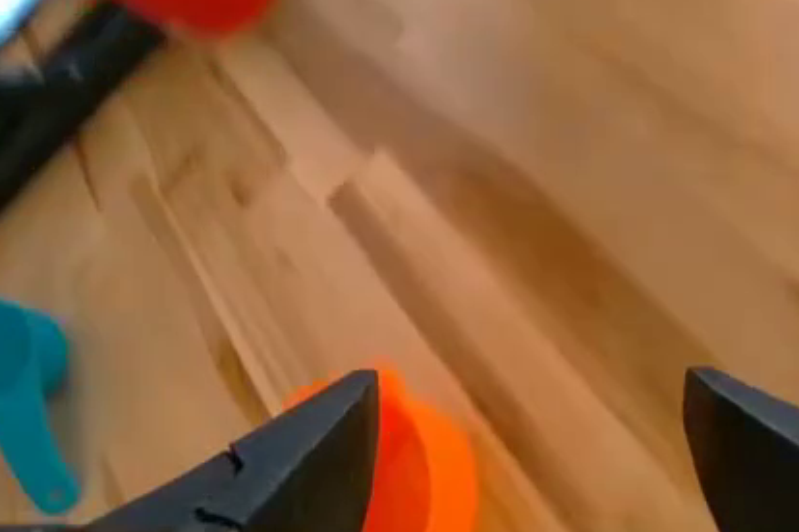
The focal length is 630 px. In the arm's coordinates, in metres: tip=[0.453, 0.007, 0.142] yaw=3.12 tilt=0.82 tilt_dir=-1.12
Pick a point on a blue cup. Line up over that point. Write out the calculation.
Blue cup: at (14, 371)
Going straight down, the gripper lands at: (679, 459)
Offset right in the picture ≈ -0.374 m
Offset up in the picture ≈ 0.057 m
Picture right, in the arm's axes = (cos(yaw), sin(yaw)) = (cos(3.12), sin(3.12)) = (-1.000, 0.022)
Picture up, in the arm's axes = (-sin(yaw), cos(yaw)) = (-0.022, -1.000)
Move = offset right · picture right + offset up · picture up = -0.374 · (-1.000, 0.022) + 0.057 · (-0.022, -1.000) = (0.373, -0.065) m
Target = tip + move = (0.453, 0.007) + (0.373, -0.065) = (0.826, -0.058) m
Distance to move = √(0.373² + (-0.065)²) = 0.379 m
Lined up already (within 0.02 m)? 0.379 ≥ 0.02, so no
